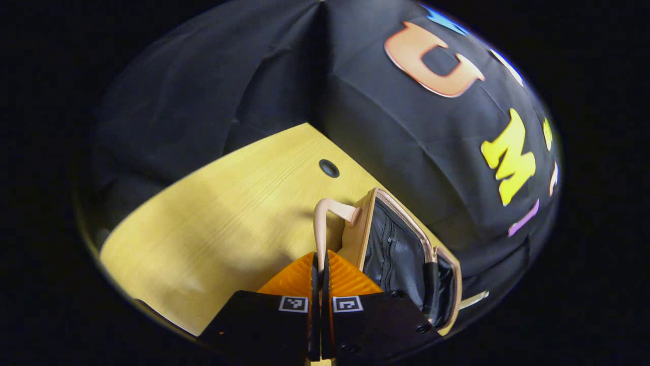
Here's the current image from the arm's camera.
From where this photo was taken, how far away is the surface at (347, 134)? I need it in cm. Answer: Approximately 43.6 centimetres
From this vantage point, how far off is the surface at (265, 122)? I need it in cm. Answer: Approximately 48.1 centimetres
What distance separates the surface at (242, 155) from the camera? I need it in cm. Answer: Approximately 20.4 centimetres
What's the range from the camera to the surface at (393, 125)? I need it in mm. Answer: Approximately 377 millimetres
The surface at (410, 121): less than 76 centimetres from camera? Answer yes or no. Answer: Yes
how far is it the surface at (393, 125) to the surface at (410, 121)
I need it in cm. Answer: Approximately 5.1 centimetres
